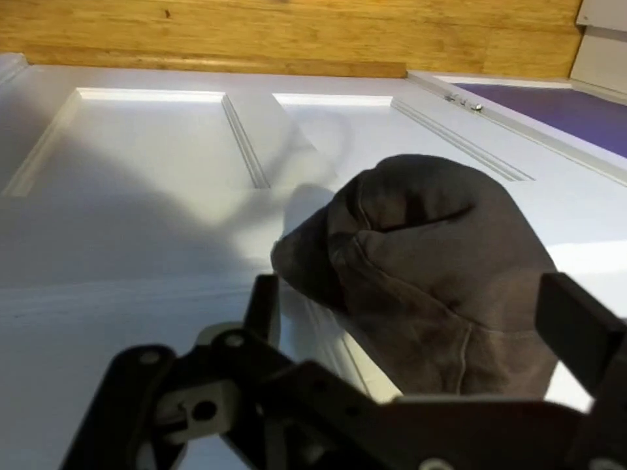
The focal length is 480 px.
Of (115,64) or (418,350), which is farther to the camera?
(115,64)

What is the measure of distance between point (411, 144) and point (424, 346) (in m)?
0.592

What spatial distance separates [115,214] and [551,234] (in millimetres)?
452

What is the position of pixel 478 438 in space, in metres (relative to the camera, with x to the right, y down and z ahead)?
(0.029, 0.037, 0.085)

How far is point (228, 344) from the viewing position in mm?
113

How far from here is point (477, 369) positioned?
237 mm

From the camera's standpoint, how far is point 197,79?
3.460ft

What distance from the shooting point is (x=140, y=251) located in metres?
0.427

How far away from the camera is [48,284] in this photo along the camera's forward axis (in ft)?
1.221

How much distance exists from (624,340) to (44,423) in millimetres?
292

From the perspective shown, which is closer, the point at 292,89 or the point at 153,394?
the point at 153,394

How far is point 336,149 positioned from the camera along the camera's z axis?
75.2cm

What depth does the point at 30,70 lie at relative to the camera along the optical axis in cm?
100.6

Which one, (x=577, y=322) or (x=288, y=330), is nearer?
(x=577, y=322)

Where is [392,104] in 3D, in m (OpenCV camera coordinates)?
(0.173, -0.286, 1.046)

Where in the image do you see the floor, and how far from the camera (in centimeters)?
(287, 35), 115.9 centimeters

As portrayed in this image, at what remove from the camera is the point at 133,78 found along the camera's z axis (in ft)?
3.341

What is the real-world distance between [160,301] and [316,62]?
3.176 feet
